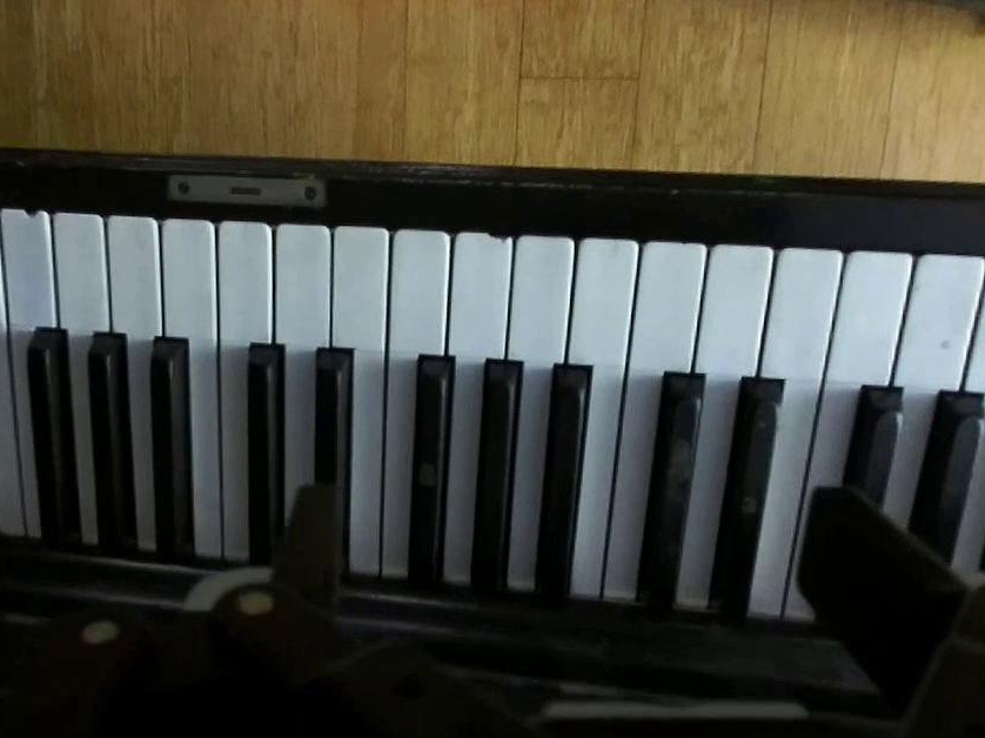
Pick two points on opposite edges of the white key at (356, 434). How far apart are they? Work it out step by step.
True span ≈ 14.4 cm
Edges: (354, 572), (361, 227)
Span in the image = √((361 - 354)² + (572 - 227)²) = 345 px
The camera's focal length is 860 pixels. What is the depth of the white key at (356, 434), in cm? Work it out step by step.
Depth = focal length × true span / span in the image = 860 × 14.4 / 345 = 35.9 cm
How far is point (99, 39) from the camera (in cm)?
106.0
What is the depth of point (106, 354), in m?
0.356
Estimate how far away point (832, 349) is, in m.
0.318
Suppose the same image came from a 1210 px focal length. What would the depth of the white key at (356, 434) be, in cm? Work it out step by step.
Depth = focal length × true span / span in the image = 1210 × 14.4 / 345 = 50.5 cm
